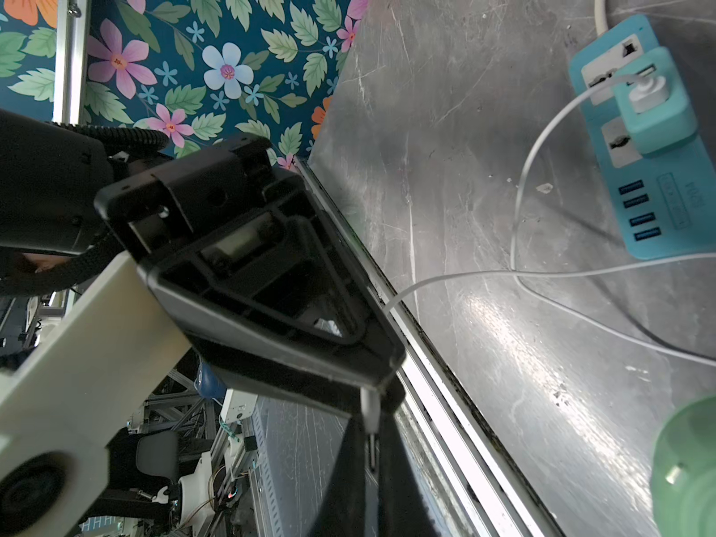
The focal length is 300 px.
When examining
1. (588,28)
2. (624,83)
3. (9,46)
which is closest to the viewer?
(624,83)

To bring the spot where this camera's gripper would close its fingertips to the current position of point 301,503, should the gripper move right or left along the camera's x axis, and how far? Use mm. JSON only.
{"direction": "left", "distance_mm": 97}

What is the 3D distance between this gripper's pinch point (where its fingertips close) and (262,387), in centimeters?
4.2

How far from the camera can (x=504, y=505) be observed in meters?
0.266

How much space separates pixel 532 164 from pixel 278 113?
1.788 ft

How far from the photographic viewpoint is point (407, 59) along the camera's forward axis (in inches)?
17.09

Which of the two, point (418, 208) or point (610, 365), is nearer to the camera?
point (610, 365)

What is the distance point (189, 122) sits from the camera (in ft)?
1.968

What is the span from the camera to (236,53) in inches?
22.02

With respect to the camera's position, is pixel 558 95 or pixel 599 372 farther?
pixel 558 95

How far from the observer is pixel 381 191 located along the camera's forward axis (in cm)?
44.6

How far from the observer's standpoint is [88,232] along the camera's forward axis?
0.478ft

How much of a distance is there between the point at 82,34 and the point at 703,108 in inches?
28.62

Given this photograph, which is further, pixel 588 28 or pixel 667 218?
pixel 588 28

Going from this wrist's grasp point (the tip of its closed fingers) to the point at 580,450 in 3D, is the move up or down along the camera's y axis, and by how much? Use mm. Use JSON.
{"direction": "down", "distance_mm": 80}

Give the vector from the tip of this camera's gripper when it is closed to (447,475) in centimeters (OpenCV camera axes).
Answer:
(9.0, 14.8, 21.5)

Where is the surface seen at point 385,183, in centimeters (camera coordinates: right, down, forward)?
(4.2, -11.9, 44.3)

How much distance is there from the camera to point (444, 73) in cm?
37.5

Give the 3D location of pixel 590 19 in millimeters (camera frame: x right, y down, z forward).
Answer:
(200, -201, 249)

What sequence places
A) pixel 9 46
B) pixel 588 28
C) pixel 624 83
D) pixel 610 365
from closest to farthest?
1. pixel 624 83
2. pixel 610 365
3. pixel 588 28
4. pixel 9 46

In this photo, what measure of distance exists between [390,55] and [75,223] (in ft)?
1.560

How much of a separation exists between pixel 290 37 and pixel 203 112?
0.218 meters

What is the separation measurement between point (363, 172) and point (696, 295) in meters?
0.398

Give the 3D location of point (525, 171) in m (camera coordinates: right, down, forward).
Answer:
(0.157, -0.086, 0.278)

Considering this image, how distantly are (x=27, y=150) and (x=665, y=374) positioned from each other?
36.5 cm

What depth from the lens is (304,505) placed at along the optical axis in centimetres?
51.5

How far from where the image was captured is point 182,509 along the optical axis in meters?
0.820
